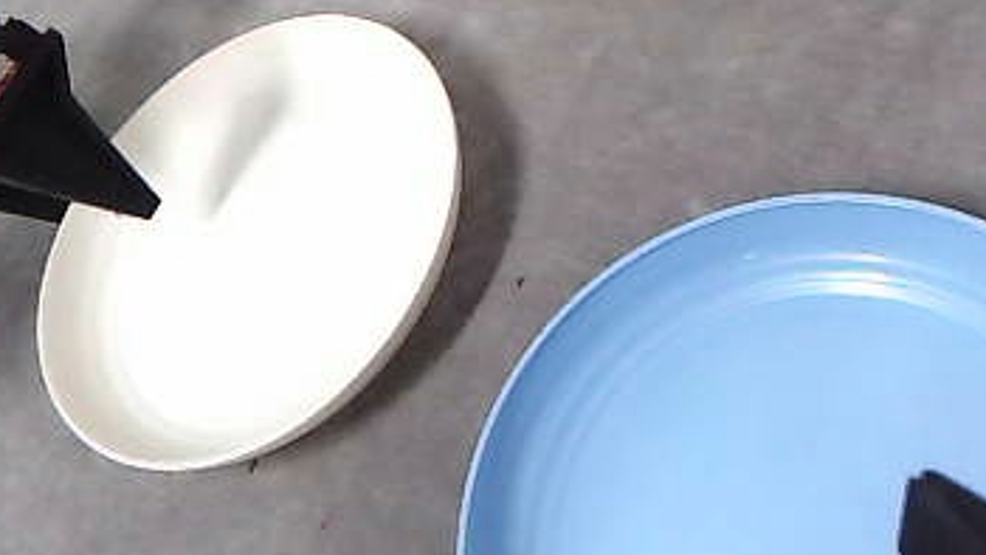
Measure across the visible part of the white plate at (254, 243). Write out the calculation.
True size ≈ 19.8 cm
Edge pixels: (120, 464), (390, 28)
Apparent size = √((390 - 120)² + (464 - 28)²) = 513 px
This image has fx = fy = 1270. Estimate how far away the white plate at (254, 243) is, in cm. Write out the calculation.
Depth = focal length × true size / apparent size = 1270 × 19.8 / 513 = 49.0 cm
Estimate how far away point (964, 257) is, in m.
0.359
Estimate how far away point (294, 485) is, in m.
0.459
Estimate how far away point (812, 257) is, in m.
0.386
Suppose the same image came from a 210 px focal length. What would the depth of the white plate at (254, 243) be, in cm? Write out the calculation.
Depth = focal length × true size / apparent size = 210 × 19.8 / 513 = 8.1 cm
